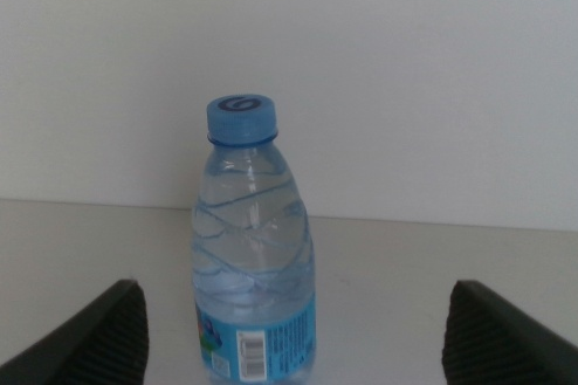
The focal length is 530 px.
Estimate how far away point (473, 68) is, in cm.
38.4
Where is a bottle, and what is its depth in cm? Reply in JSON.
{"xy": [250, 280], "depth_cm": 25.0}
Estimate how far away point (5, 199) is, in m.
0.52
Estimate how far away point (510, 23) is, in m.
0.37
